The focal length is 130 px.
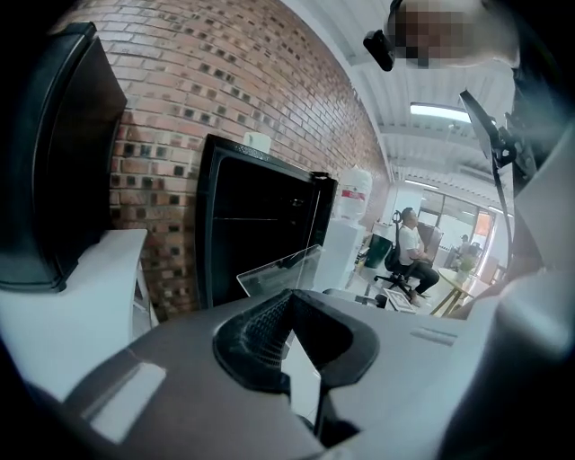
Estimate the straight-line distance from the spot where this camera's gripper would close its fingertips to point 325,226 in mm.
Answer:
387

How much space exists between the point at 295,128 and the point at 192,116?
1.979ft

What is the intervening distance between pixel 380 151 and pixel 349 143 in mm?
1829

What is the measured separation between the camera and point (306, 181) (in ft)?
1.35

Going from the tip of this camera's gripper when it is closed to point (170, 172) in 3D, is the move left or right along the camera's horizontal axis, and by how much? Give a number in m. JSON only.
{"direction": "left", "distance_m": 0.479}

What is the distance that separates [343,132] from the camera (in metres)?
1.18

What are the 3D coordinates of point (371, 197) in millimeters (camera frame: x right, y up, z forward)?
(1821, 633, 2719)

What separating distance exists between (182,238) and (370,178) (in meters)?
1.32

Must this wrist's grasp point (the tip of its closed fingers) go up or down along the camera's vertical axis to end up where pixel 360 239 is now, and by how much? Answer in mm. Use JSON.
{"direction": "down", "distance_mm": 68}

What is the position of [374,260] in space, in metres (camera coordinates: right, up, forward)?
(1.533, -0.640, 2.187)

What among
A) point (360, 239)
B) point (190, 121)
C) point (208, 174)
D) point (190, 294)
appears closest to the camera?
point (208, 174)

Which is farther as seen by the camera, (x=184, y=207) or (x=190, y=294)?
(x=190, y=294)

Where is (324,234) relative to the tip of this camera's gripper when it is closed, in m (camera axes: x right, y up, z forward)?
(0.120, 0.020, 0.370)

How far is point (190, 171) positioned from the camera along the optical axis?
470 millimetres

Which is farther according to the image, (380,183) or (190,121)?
(380,183)

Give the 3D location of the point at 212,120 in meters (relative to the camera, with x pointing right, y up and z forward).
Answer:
(-0.331, 0.452, 0.452)

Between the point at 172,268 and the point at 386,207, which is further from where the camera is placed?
the point at 386,207

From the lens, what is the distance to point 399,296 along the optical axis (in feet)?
0.70

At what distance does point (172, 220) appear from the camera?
0.47 m

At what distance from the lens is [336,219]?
1103 mm

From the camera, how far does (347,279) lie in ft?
4.18

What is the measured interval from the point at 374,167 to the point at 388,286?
2.19 meters

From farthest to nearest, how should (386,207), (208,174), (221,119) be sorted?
(386,207), (221,119), (208,174)

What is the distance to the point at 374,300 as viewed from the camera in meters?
0.21

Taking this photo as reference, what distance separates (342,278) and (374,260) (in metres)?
1.50

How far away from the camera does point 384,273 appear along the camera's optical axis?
6.647ft

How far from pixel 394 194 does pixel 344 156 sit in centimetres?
469.8
